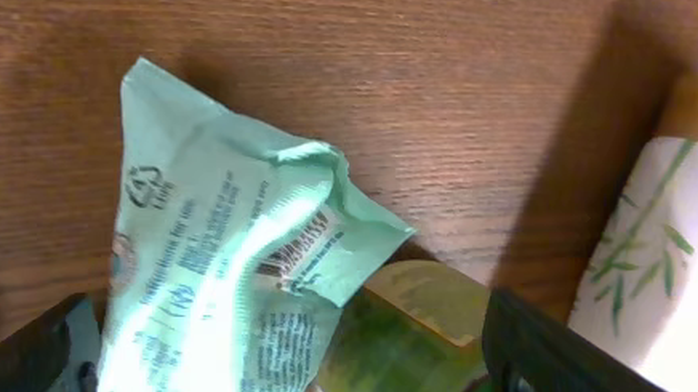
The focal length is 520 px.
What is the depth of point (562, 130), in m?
0.195
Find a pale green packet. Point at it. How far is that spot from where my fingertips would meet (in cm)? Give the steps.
Where the fingertips would meet: pixel (289, 321), depth ≈ 9.5 cm
Pale green packet: pixel (255, 239), depth ≈ 11.5 cm
Ahead = object depth − fingertip depth = 11.5 − 9.5 = 2.0 cm
Right of the fingertips ≈ -0.8 cm
Down from the fingertips ≈ -1.1 cm
Straight-line distance = √(ahead² + right² + down²) = √(2.0² + (-0.8)² + (-1.1)²) = 2.4 cm
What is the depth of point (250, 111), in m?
0.153
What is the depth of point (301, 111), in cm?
15.9
